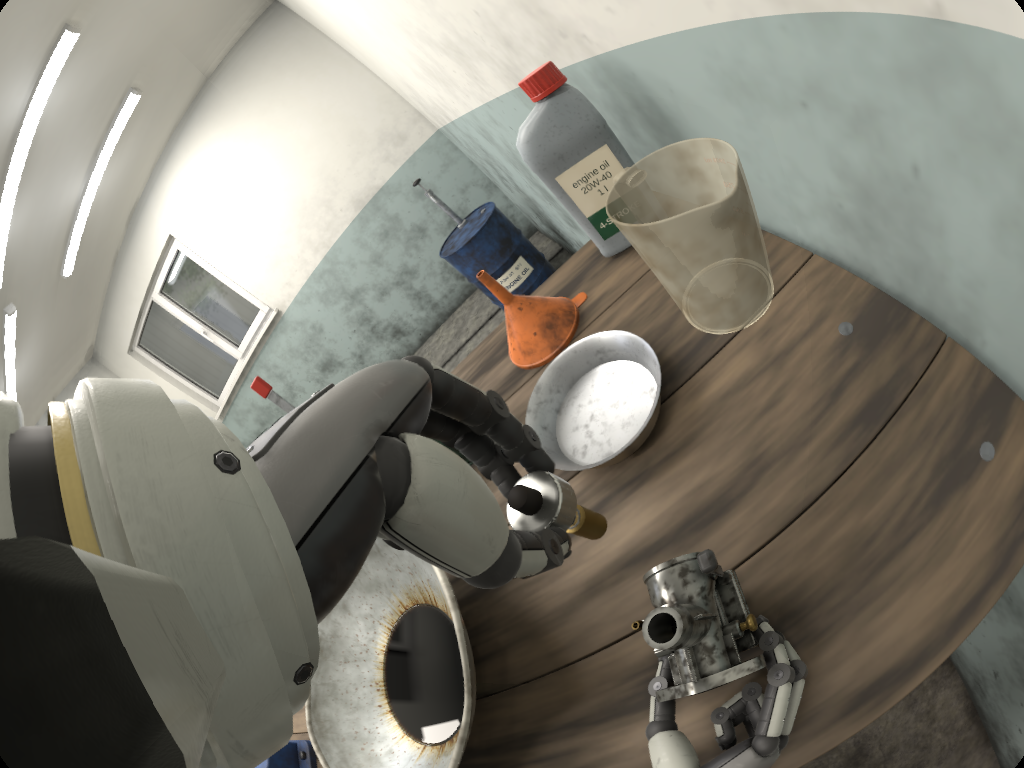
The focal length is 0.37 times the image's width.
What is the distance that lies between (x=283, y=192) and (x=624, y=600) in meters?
2.752

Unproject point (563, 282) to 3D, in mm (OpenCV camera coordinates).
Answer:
(76, -149, 544)

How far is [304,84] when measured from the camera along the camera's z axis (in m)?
1.610

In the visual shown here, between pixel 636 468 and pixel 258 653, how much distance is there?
1.054 feet

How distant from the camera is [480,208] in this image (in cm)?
185.7

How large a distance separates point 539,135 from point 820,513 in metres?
0.445

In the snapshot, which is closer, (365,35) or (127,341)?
(365,35)

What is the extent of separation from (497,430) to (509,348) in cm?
37.2

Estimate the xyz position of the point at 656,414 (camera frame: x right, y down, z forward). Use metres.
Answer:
(0.125, 0.026, 0.314)

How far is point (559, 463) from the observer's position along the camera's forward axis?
340 millimetres

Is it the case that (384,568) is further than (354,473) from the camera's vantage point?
Yes

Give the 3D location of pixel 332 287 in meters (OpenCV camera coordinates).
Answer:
(-1.287, -0.692, 2.472)

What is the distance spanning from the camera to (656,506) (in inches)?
11.15

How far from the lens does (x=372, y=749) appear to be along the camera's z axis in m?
0.255

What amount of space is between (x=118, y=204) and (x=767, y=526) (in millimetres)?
3235

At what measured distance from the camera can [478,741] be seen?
246 mm

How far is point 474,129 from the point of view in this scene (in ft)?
4.114

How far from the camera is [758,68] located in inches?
6.72

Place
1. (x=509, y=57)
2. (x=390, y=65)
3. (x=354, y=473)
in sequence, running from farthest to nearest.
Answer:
(x=390, y=65) → (x=509, y=57) → (x=354, y=473)

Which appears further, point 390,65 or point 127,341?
point 127,341

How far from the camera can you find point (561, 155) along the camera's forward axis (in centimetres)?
38.1

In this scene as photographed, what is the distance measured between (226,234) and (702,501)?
2.967m

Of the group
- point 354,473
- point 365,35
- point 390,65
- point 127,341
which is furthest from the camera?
point 127,341
